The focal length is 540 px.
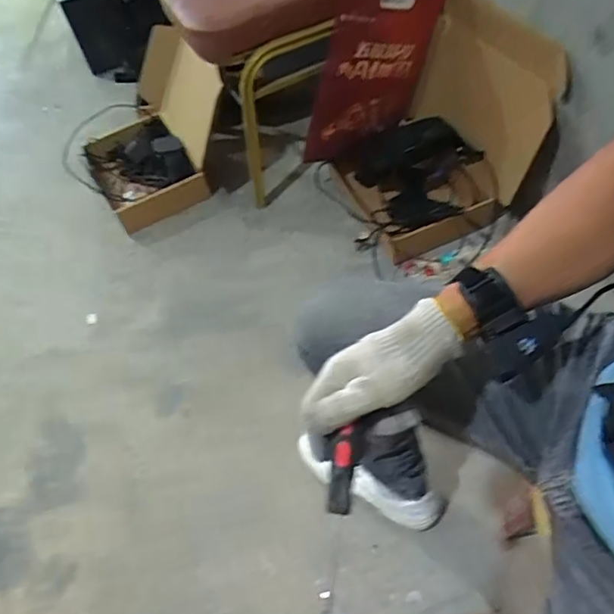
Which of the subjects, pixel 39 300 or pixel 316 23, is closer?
pixel 316 23

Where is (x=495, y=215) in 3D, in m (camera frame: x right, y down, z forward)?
(0.415, -0.202, 1.210)

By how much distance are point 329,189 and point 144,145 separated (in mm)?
491

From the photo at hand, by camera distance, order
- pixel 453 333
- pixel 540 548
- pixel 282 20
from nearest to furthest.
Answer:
pixel 453 333 < pixel 540 548 < pixel 282 20

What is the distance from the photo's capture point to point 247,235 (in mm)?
1348

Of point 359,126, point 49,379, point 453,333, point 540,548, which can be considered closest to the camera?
point 453,333

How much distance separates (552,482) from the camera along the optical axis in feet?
1.53

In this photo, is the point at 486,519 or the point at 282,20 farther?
the point at 282,20

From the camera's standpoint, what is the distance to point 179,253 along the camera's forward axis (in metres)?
1.32

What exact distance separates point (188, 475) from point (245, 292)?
443 mm

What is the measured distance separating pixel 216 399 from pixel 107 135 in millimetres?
761

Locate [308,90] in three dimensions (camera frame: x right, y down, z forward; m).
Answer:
(0.003, -0.516, 1.296)

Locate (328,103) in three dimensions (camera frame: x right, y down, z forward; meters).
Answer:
(0.049, -0.458, 1.224)

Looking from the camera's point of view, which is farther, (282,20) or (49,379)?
(49,379)

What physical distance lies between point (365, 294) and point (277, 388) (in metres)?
0.30

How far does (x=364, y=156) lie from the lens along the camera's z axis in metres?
1.34

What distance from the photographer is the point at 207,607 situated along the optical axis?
34.13 inches

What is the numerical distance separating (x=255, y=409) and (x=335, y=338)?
244 mm

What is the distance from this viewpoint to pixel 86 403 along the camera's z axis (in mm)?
1152

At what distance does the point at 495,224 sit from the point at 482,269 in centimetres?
81.5

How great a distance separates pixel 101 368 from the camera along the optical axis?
1179 mm

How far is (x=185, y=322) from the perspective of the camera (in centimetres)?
121.7

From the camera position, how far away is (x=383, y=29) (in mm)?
1134
